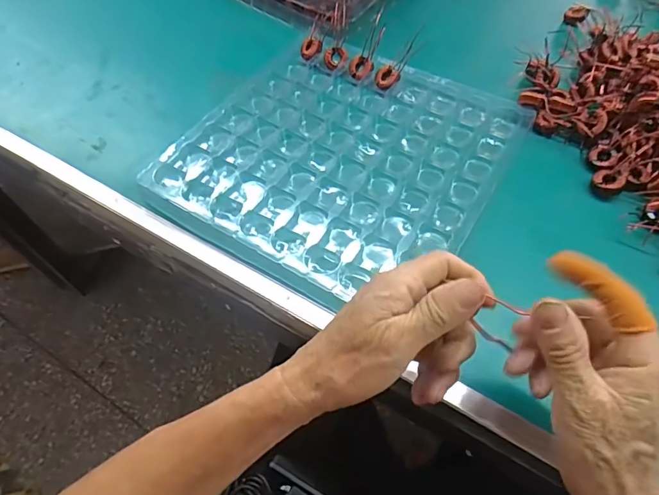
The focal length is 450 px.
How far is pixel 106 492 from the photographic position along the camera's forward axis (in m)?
0.270

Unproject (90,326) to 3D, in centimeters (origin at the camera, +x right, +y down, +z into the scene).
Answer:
(-59.6, 19.6, 113.1)

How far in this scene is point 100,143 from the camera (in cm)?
47.5

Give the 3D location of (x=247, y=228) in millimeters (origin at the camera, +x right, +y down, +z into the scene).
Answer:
(-73, -17, 405)

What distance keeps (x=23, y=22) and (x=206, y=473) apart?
2.090 feet

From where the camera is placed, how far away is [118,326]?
114.2 cm

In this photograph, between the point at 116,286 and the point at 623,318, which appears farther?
the point at 116,286

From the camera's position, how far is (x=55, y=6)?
62.0cm

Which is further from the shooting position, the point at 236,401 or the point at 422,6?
the point at 422,6

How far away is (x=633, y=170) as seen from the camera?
42.3 cm

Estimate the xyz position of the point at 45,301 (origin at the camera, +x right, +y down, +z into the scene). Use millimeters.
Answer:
(-736, 140, 1173)

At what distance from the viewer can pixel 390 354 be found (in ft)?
0.809

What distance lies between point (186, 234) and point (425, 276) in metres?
0.238

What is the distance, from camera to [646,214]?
0.398 m

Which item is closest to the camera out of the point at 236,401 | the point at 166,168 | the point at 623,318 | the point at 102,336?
the point at 623,318

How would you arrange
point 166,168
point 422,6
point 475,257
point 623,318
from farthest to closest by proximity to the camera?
1. point 422,6
2. point 166,168
3. point 475,257
4. point 623,318

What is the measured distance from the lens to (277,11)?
0.596 m

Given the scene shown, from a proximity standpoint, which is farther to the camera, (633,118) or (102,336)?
(102,336)

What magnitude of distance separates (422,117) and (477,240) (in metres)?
0.157

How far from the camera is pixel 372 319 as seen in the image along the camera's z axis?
0.253m

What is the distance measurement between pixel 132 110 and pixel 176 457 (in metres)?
0.382

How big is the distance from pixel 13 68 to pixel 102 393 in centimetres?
76.2

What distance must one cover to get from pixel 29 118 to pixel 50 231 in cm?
70.6
